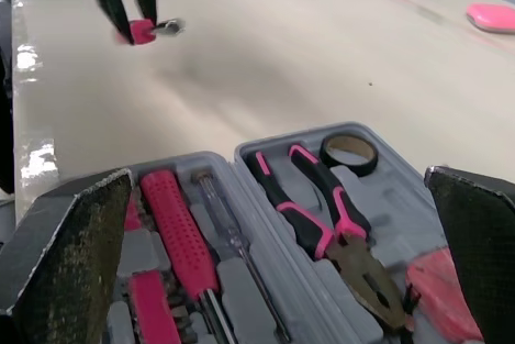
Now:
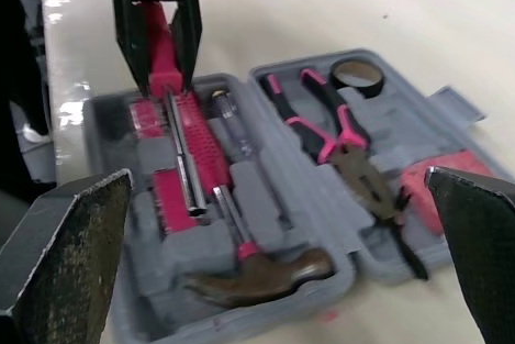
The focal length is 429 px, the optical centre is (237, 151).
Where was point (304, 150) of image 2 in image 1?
[299, 242]
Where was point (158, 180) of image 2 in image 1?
[135, 286]
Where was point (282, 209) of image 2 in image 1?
[279, 317]
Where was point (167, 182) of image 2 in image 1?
[145, 289]
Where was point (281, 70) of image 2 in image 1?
[269, 147]
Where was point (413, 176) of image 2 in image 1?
[421, 273]
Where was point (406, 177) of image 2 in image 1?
[414, 273]
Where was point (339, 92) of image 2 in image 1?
[333, 172]
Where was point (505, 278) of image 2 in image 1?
on the gripper
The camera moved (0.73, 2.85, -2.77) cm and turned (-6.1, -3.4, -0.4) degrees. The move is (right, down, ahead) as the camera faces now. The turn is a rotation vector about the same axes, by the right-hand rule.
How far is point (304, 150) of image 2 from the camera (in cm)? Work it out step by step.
Same point in image 1: (299, 242)
Lens distortion: small
Corrected for the turn = (299, 242) rotated by (6.1, 3.4, 0.4) degrees = (324, 196)
Disparity in y = 196 - 150 = 46 px
Pixels from centre = 196 - 151 = 45 px
Depth = (focal length · move down - pixels from centre · move ahead) / disparity = (429 · 2.85 - 45 · (-2.77)) / 46 = (1222.65 - (-124.65)) / 46 = 1347.3 / 46 = 29.3 cm
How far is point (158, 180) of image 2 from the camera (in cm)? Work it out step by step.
Same point in image 1: (135, 286)
Lens distortion: small
Corrected for the turn = (135, 286) rotated by (6.1, 3.4, 0.4) degrees = (163, 235)
Disparity in y = 235 - 180 = 55 px
Pixels from centre = 235 - 151 = 84 px
Depth = (focal length · move down - pixels from centre · move ahead) / disparity = (429 · 2.85 - 84 · (-2.77)) / 55 = (1222.65 - (-232.68)) / 55 = 1455.33 / 55 = 26.5 cm
